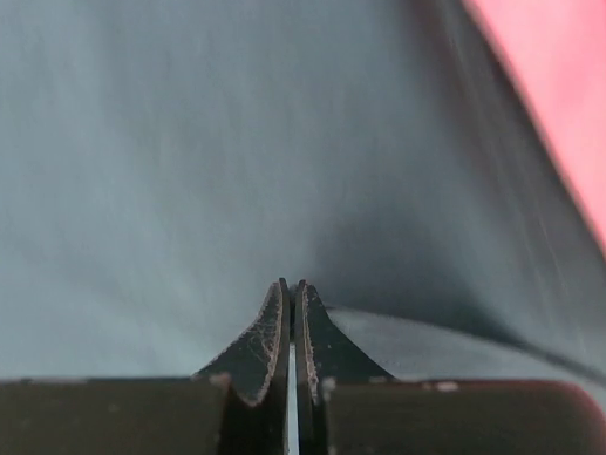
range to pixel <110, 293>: 8.0 inches
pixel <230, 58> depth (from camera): 6.4 inches
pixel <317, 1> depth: 5.9 inches
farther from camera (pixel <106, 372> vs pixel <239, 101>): pixel <106, 372>
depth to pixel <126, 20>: 6.7 inches
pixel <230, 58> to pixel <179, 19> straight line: 0.9 inches
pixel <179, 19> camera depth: 6.4 inches
